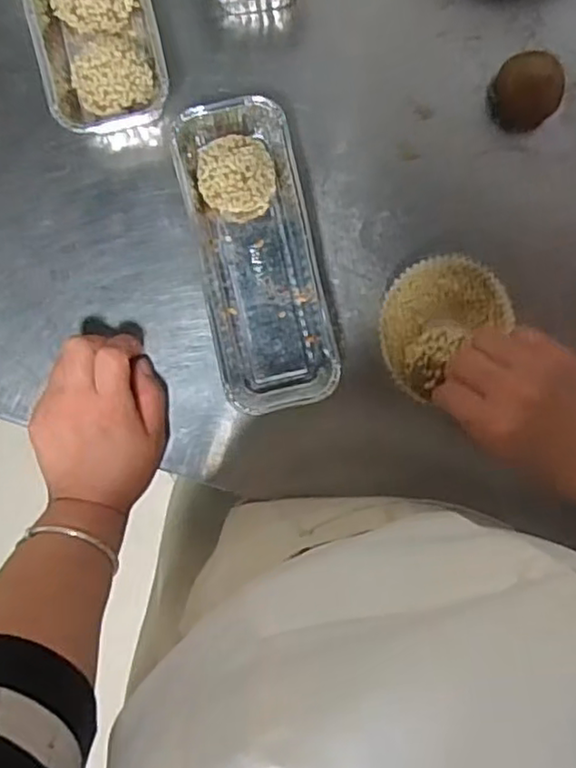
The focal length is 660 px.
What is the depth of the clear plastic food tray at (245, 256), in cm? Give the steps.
Opposite edges: (220, 101), (289, 407)
True size ≈ 21.7 cm
Apparent size = √((289 - 220)² + (407 - 101)²) = 314 px
Distance from the camera = focal length × true size / apparent size = 660 × 21.7 / 314 = 45.6 cm
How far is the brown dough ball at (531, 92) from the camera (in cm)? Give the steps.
Opposite edges: (526, 51), (526, 132)
True size ≈ 5.9 cm
Apparent size = 132 - 51 = 81 px
Distance from the camera = focal length × true size / apparent size = 660 × 5.9 / 81 = 48.1 cm
